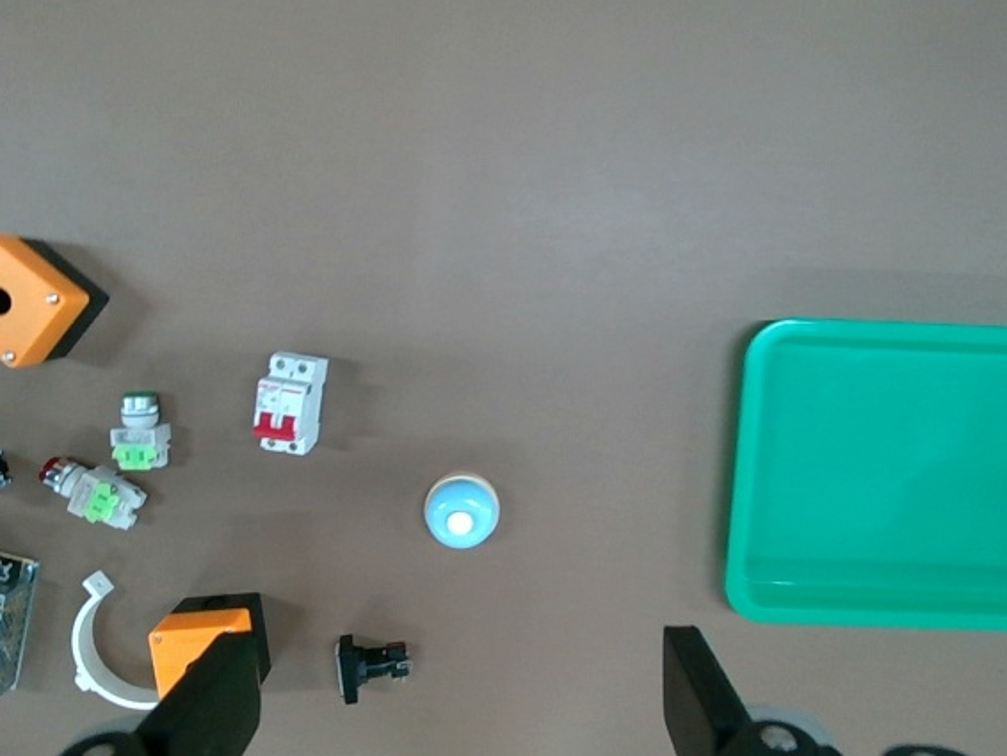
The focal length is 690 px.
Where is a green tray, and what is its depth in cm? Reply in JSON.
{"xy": [902, 498], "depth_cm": 60.9}
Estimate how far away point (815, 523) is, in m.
0.613
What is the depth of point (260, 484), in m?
0.609
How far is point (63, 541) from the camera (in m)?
0.616
